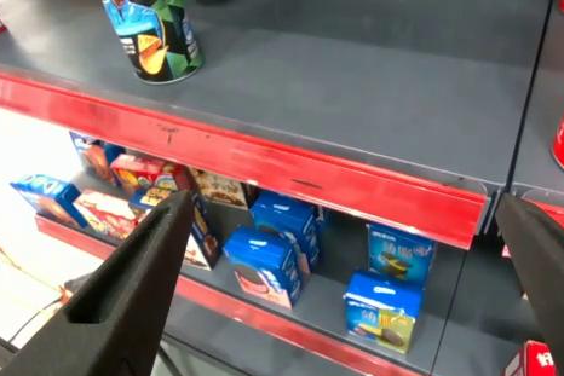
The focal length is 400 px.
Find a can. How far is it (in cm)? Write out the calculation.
Position in the image: (154, 29)
Endpoints: (123, 46), (187, 23)
Apparent size = √((187 − 123)² + (46 − 23)²) = 68 px
Physical size ≈ 6.0 cm
Distance = focal length × physical size ÷ apparent size = 400 × 6.0 ÷ 68 = 35.3 cm
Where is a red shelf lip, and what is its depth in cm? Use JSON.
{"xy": [383, 370], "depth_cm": 61.8}
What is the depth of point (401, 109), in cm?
31.0
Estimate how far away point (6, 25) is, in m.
0.488
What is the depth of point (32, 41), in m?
0.456
